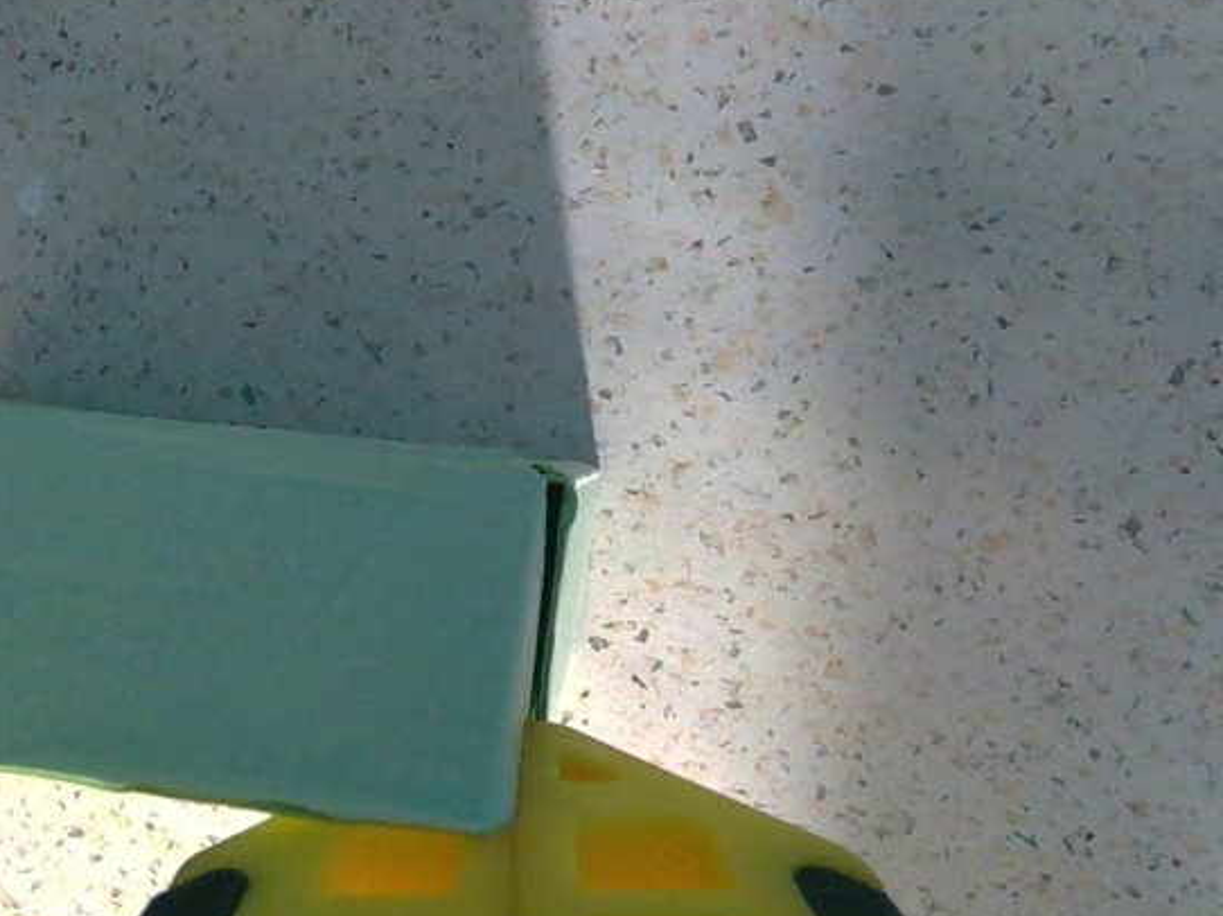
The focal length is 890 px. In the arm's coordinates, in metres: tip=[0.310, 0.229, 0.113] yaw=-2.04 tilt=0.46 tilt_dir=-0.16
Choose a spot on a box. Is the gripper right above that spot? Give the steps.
Box: pixel (267, 619)
Going straight down, the gripper lands at: (584, 593)
Gap right in the image ≈ -0.022 m
Gap up in the image ≈ 0.019 m (measured in the arm's xy plane; from this camera angle, the point appears below the landing spot)
Image right, in the arm's axes = (cos(yaw), sin(yaw)) = (cos(-2.04), sin(-2.04)) = (-0.452, -0.892)
Image up, in the arm's axes = (-sin(yaw), cos(yaw)) = (0.892, -0.452)
Move = gap right × image right + gap up × image up = -0.022 × (-0.452, -0.892) + 0.019 × (0.892, -0.452) = (0.027, 0.011) m
Target = tip + move = (0.310, 0.229) + (0.027, 0.011) = (0.337, 0.240) m
Distance to move = √(0.027² + 0.011²) = 0.029 m
Lined up (within 0.02 m)? 0.029 ≥ 0.02, so no
